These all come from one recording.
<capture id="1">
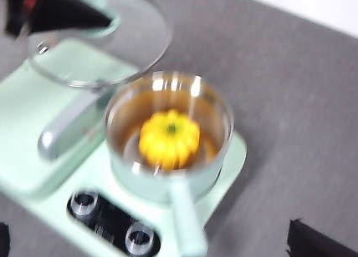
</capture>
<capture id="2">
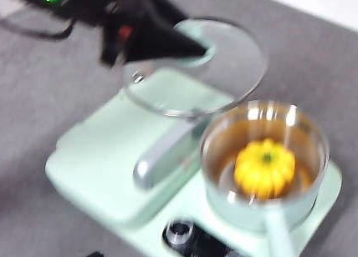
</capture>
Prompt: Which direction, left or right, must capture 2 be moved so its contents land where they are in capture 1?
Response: left

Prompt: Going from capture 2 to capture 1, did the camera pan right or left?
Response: right

